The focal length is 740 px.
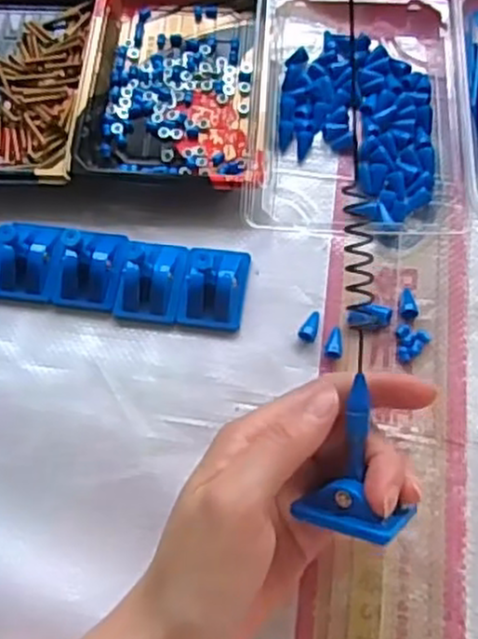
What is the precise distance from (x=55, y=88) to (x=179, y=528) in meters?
0.290

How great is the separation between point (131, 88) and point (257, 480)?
0.891 feet

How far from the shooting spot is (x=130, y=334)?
1.305ft

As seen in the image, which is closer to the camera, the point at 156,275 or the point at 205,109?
the point at 156,275

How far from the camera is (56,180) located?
41.3cm

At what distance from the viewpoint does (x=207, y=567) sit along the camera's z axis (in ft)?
0.900

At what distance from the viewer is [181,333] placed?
1.300 feet

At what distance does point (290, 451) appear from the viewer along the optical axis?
285 mm

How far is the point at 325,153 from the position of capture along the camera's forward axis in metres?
0.428

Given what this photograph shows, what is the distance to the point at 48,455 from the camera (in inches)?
14.99

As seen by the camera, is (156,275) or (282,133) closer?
(156,275)

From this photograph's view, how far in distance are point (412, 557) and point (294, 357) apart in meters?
0.109

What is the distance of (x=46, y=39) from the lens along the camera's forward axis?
1.528 feet

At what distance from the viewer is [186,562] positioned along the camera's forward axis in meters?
0.280

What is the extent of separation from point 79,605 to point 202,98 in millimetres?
282

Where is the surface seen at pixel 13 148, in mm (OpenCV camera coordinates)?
(-135, -103, 441)

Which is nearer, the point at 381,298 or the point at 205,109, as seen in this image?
the point at 381,298

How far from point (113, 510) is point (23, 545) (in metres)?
0.044

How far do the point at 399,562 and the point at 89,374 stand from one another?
0.576ft

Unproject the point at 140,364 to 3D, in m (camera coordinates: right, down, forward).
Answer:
(-0.050, 0.022, 0.389)

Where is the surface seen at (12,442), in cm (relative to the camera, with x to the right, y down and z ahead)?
(-11.3, 6.0, 38.4)
